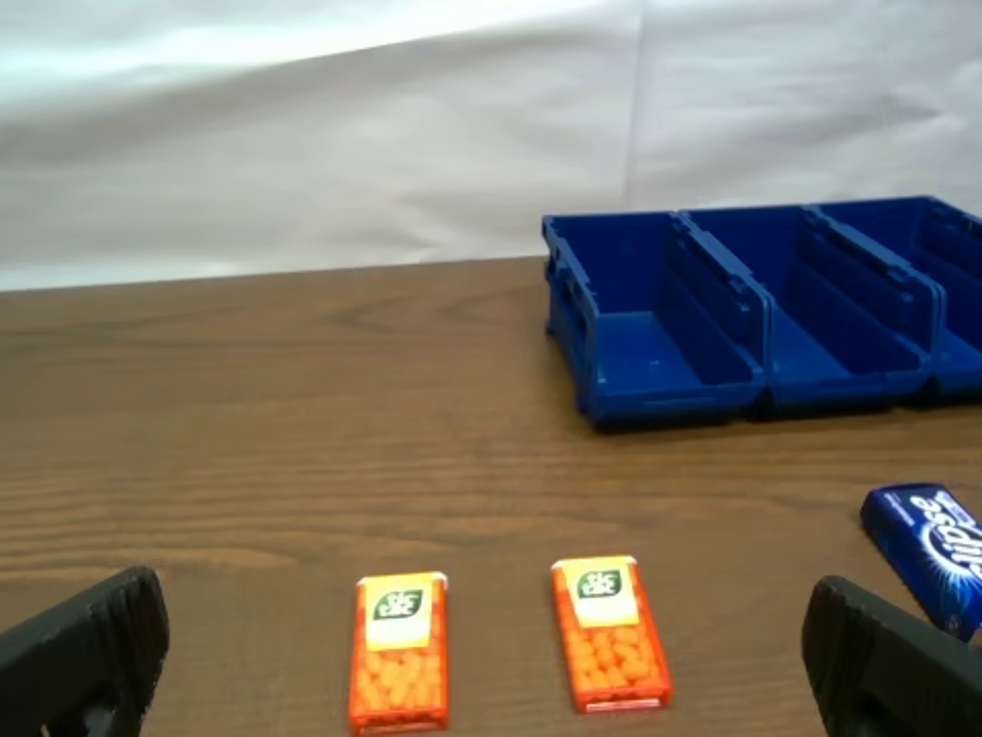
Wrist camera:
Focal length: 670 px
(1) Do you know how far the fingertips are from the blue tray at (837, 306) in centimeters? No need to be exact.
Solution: 44 cm
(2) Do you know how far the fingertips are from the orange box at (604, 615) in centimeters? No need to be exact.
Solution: 20 cm
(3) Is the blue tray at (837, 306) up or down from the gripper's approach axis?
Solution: down
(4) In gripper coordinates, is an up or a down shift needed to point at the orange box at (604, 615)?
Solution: down
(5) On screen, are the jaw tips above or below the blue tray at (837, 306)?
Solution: below
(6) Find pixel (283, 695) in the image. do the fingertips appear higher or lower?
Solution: higher
